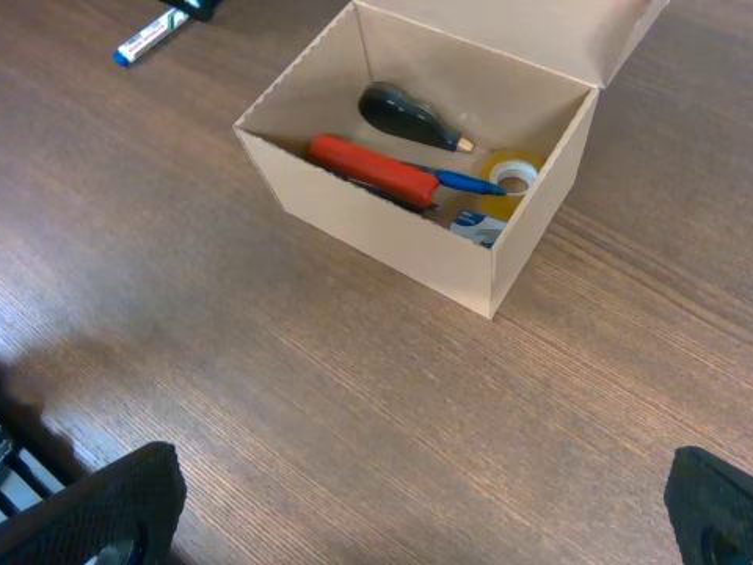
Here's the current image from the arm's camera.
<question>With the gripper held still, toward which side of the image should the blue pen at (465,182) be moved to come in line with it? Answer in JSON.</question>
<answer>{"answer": "left"}</answer>
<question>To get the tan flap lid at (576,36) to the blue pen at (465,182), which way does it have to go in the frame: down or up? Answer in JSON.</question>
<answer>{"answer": "down"}</answer>
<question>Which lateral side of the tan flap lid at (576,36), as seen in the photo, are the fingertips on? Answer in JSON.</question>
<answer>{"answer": "left"}</answer>
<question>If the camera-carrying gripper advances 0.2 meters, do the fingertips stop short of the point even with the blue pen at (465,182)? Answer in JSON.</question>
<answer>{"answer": true}</answer>
